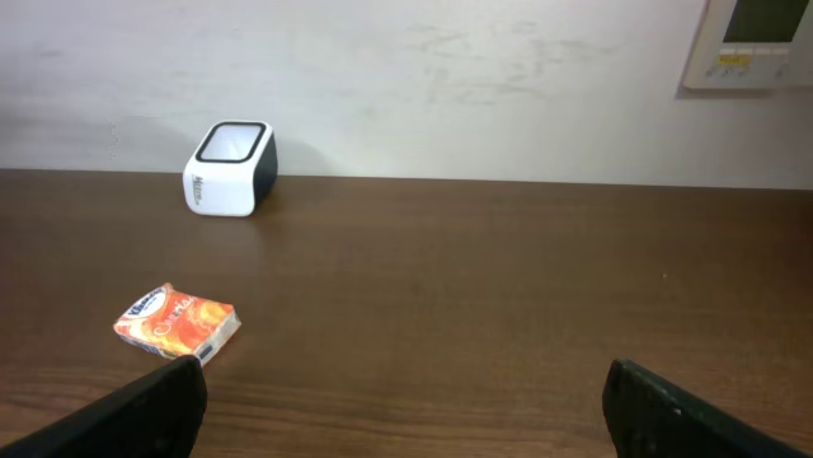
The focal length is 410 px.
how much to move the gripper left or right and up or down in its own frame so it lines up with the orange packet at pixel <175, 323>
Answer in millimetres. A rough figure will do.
Left: 173 mm; down: 124 mm

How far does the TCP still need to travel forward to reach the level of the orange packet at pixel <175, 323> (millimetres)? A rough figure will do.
Roughly 179 mm

